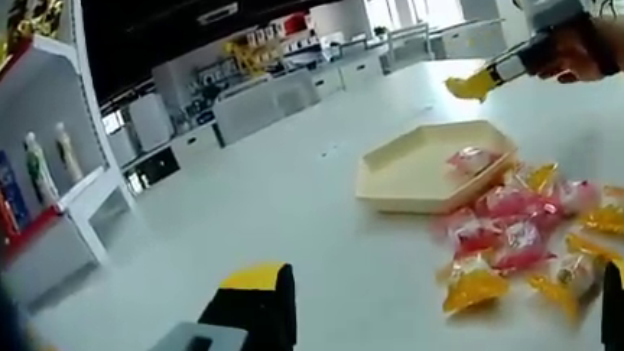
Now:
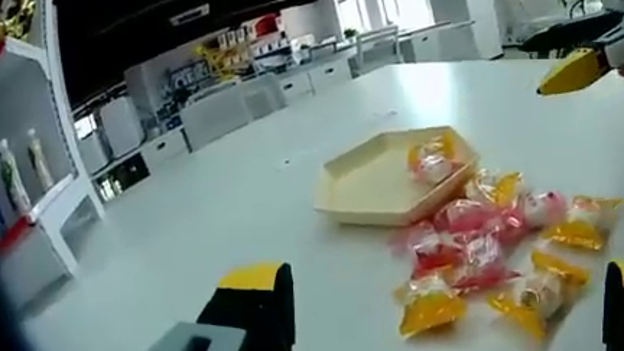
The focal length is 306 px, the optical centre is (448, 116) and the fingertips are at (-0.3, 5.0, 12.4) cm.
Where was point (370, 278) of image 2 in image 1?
[411, 260]
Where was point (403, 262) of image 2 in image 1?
[444, 245]
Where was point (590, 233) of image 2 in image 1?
[620, 219]
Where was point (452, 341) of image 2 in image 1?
[493, 317]
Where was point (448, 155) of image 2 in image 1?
[486, 146]
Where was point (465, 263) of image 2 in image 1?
[506, 245]
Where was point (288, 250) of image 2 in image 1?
[326, 238]
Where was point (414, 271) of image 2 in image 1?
[456, 254]
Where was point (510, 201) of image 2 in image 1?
[546, 189]
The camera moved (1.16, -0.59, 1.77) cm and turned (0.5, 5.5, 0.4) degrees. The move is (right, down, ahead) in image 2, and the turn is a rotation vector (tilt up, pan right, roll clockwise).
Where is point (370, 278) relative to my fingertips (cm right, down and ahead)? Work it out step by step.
In image 1: (411, 260)
Lens distortion: too large to triangulate
Depth by eye ≈ 23.1 cm
Right of the camera ≈ -6.8 cm
Down from the camera ≈ 14.0 cm
From the fingertips = (right, down, depth) − fingertips = (-6.8, 14.0, 23.1) − (-0.3, 5.0, 12.4) = (-6.5, 9.0, 10.7) cm
Between the fingers? no
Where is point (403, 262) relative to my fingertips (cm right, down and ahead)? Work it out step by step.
In image 1: (444, 245)
Lens distortion: too large to triangulate
Depth by eye ≈ 24.5 cm
Right of the camera ≈ -4.0 cm
Down from the camera ≈ 12.8 cm
From the fingertips = (right, down, depth) − fingertips = (-4.0, 12.8, 24.5) − (-0.3, 5.0, 12.4) = (-3.7, 7.8, 12.1) cm
Between the fingers? no
